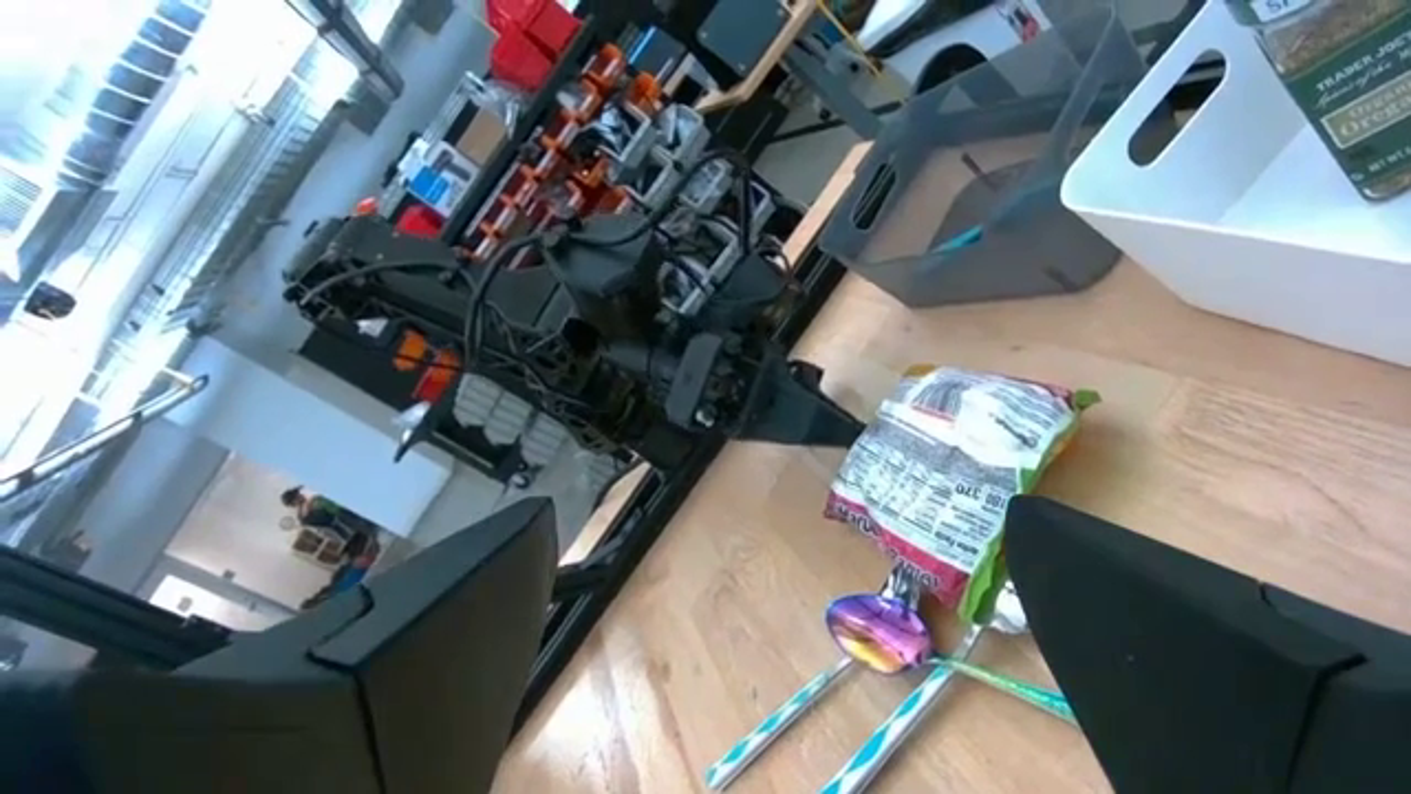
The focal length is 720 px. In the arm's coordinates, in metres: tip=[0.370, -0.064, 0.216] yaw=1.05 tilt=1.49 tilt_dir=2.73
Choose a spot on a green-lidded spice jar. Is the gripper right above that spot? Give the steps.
Green-lidded spice jar: pixel (1334, 43)
Spot straight below the gripper: below the image
Error right in the image: about 0.173 m
Error up in the image: about 0.185 m
Image right, in the arm's axes = (cos(yaw), sin(yaw)) = (cos(1.05), sin(1.05)) = (0.498, 0.867)
Image up, in the arm's axes = (-sin(yaw), cos(yaw)) = (-0.867, 0.498)
Move = error right * image right + error up * image up = 0.173 * (0.498, 0.867) + 0.185 * (-0.867, 0.498) = (-0.074, 0.242) m
New position = tip + move = (0.370, -0.064) + (-0.074, 0.242) = (0.296, 0.178) m
Length of the move = sqrt((-0.074)^2 + 0.242^2) = 0.253 m
Lined up (within 0.02 m)? 0.253 >= 0.02, so no
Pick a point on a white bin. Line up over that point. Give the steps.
White bin: pixel (1266, 276)
Spot straight below the gripper: below the image
Error right in the image: about 0.104 m
Error up in the image: about 0.148 m
Image right, in the arm's axes = (cos(yaw), sin(yaw)) = (cos(1.05), sin(1.05)) = (0.498, 0.867)
Image up, in the arm's axes = (-sin(yaw), cos(yaw)) = (-0.867, 0.498)
Move = error right * image right + error up * image up = 0.104 * (0.498, 0.867) + 0.148 * (-0.867, 0.498) = (-0.077, 0.164) m
New position = tip + move = (0.370, -0.064) + (-0.077, 0.164) = (0.293, 0.100) m
Length of the move = sqrt((-0.077)^2 + 0.164^2) = 0.181 m
Already lined up (within 0.02 m)? 0.181 >= 0.02, so no
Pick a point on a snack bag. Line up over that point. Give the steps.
Snack bag: pixel (962, 440)
Spot straight below the gripper: below the image
Error right in the image: about -0.022 m
Error up in the image: about 0.218 m
Image right, in the arm's axes = (cos(yaw), sin(yaw)) = (cos(1.05), sin(1.05)) = (0.498, 0.867)
Image up, in the arm's axes = (-sin(yaw), cos(yaw)) = (-0.867, 0.498)
Move = error right * image right + error up * image up = -0.022 * (0.498, 0.867) + 0.218 * (-0.867, 0.498) = (-0.200, 0.089) m
New position = tip + move = (0.370, -0.064) + (-0.200, 0.089) = (0.170, 0.025) m
Length of the move = sqrt((-0.200)^2 + 0.089^2) = 0.219 m
Already lined up (within 0.02 m)? 0.219 >= 0.02, so no
